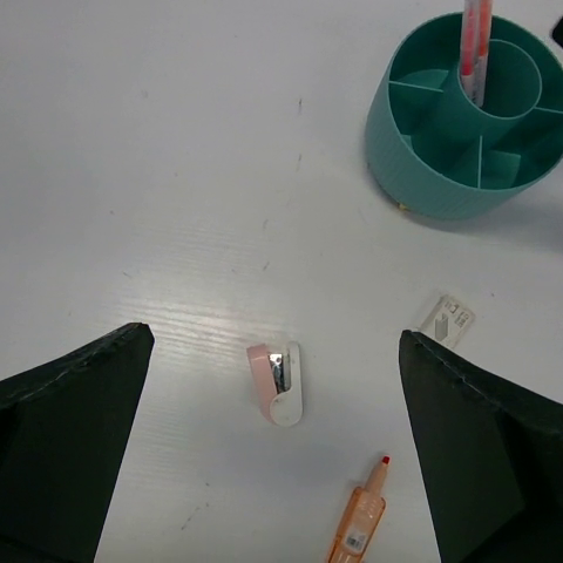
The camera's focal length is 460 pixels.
The breadth of the teal cup is about 5.8 inches.
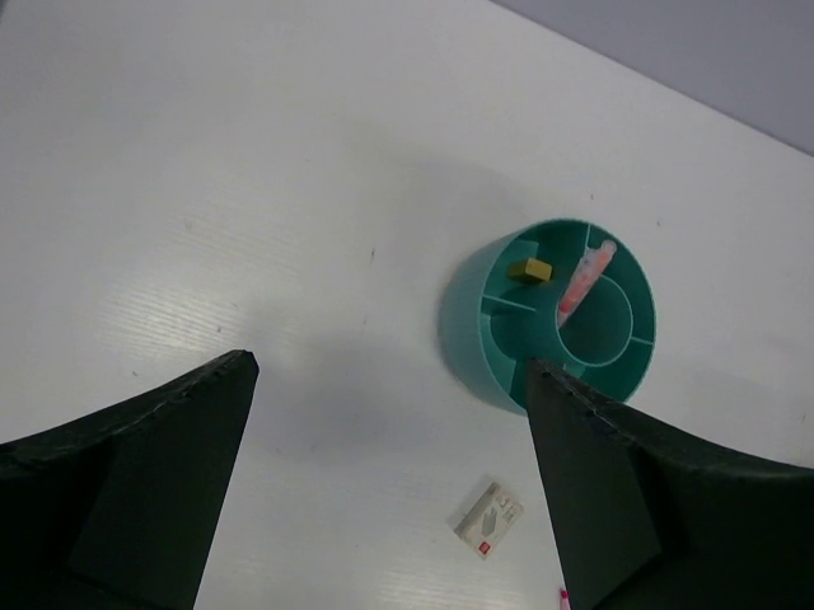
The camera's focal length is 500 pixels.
The breadth of the white eraser is about 1.3 inches.
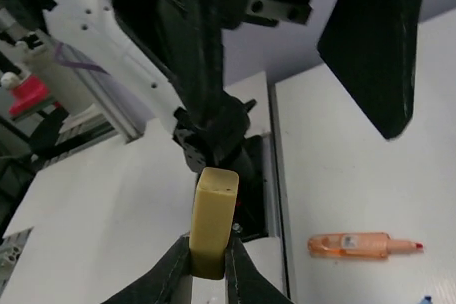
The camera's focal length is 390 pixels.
The breadth of the tan eraser is about 0.5 inches.
